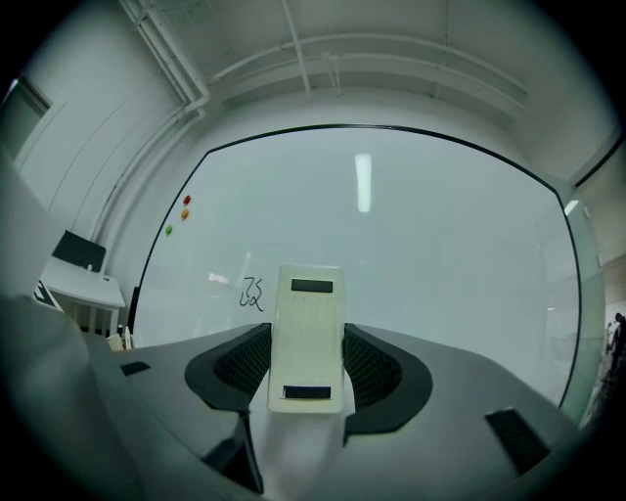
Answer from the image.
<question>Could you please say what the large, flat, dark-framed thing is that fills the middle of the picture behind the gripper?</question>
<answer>It is a whiteboard.</answer>
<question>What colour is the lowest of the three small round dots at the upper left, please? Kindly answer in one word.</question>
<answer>Green</answer>
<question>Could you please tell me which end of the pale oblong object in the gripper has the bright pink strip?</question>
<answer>Neither end has a pink strip, as the strips at both ends are black.</answer>
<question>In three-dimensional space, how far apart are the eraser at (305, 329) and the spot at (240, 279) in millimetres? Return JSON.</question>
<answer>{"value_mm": 157}</answer>
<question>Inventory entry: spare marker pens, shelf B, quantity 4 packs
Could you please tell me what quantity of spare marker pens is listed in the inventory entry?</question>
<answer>4 packs</answer>
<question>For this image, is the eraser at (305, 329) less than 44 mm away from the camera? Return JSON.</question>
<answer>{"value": false}</answer>
